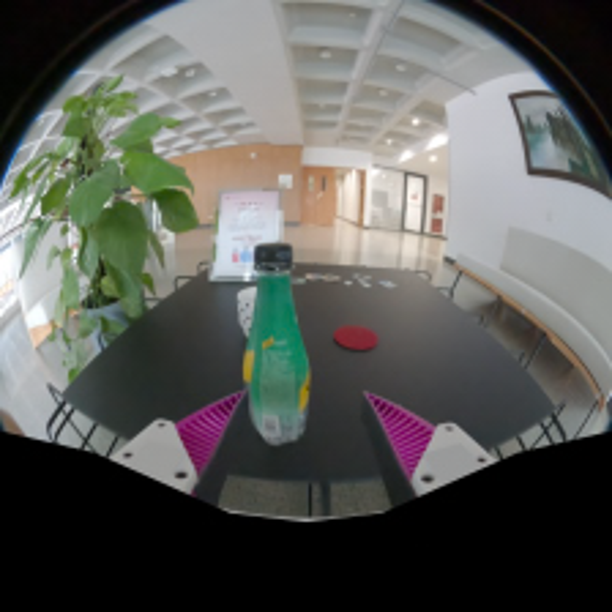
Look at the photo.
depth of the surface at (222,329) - 48 cm
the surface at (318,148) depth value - 611 cm
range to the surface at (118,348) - 36 cm
